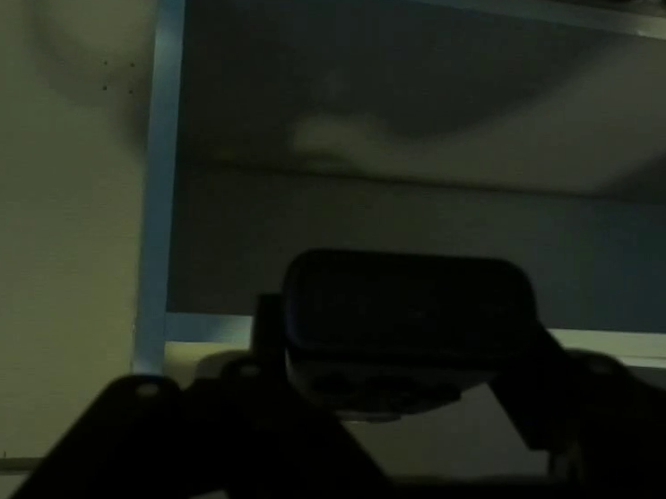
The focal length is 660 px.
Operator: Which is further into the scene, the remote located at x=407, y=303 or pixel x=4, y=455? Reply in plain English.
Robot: It's pixel x=4, y=455.
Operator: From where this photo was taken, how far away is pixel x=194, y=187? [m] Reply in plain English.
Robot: That's 0.698 meters.
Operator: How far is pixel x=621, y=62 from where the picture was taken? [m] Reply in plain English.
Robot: Pixel x=621, y=62 sits about 0.436 meters away.
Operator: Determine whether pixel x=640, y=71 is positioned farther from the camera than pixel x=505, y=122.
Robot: No.
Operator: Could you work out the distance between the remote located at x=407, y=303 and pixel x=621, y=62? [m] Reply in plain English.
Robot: ~0.371 meters
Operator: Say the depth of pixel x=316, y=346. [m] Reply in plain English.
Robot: Around 0.126 meters.
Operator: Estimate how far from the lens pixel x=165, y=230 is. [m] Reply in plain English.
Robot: It's roughly 0.300 meters from the lens.
